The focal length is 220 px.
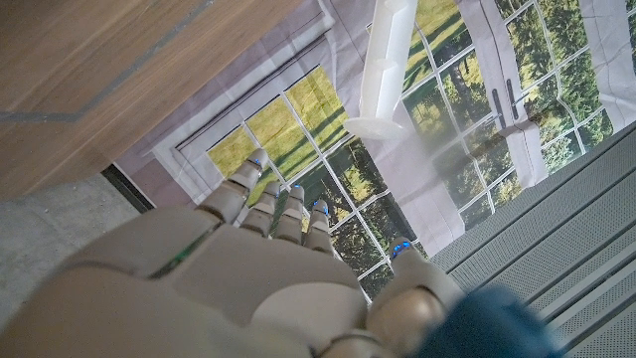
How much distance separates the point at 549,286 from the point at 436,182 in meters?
1.044

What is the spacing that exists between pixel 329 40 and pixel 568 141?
82.3 cm

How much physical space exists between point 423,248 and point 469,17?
63.3 cm

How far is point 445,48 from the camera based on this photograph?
60.6cm

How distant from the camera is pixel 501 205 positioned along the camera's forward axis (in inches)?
29.73

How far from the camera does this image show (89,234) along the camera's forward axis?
1.629 feet

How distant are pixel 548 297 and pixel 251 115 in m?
1.582

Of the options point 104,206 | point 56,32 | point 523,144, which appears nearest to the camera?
point 56,32

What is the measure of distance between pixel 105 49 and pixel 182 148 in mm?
352

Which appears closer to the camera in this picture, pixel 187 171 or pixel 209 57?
pixel 209 57

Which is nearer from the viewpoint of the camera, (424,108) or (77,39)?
(77,39)

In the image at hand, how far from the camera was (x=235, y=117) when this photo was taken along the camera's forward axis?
0.595 m

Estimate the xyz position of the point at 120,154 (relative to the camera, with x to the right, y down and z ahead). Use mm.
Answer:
(-522, -78, 578)

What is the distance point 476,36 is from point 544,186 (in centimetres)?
137.4

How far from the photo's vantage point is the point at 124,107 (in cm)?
40.7

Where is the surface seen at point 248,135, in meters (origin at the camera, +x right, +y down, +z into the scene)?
(-0.200, -0.130, 0.609)

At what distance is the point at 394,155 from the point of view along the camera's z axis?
672 mm

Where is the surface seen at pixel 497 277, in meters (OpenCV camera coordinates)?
(1.041, 0.498, 1.320)

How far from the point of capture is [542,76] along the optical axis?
671mm

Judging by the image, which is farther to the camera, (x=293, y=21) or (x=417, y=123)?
(x=417, y=123)

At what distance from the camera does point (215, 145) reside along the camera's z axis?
23.89 inches

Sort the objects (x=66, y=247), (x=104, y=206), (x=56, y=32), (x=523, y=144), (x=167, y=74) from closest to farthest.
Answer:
(x=56, y=32), (x=167, y=74), (x=66, y=247), (x=104, y=206), (x=523, y=144)

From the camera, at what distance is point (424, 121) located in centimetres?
65.8
